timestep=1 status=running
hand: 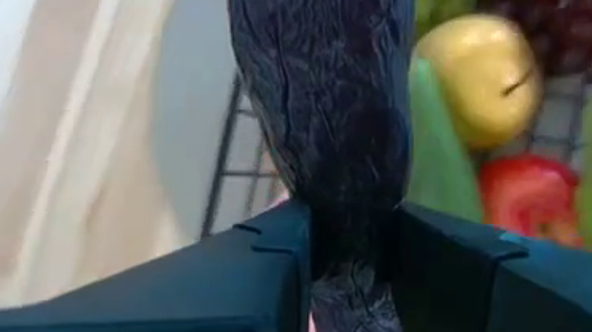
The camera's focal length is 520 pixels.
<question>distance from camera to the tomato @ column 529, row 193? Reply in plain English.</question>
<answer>Close to 0.259 metres.</answer>
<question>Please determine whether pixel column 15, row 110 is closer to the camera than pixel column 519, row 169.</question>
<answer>Nope.</answer>
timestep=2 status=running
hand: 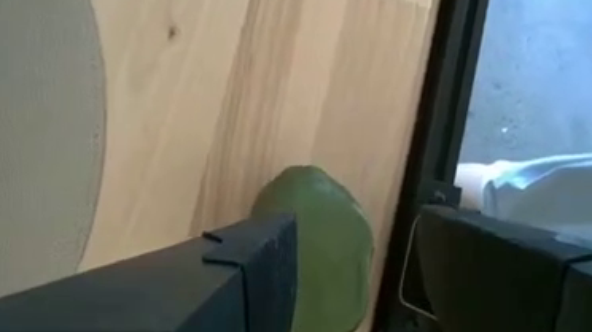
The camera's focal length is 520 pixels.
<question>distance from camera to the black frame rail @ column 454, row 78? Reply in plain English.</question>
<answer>Close to 0.280 metres.</answer>
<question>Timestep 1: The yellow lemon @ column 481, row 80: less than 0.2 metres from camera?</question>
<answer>Nope.</answer>
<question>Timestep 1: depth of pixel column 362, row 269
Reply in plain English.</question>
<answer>Around 0.106 metres.</answer>
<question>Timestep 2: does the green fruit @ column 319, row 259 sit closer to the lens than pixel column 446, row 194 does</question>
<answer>Yep.</answer>
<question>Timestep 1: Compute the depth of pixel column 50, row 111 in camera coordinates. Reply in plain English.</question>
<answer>Looks like 0.364 metres.</answer>
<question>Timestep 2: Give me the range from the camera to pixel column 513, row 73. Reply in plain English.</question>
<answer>That's 1.218 metres.</answer>
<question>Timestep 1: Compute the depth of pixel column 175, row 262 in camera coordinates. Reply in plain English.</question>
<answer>Its depth is about 0.063 metres.</answer>
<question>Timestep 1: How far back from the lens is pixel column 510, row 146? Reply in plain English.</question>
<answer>Looks like 0.321 metres.</answer>
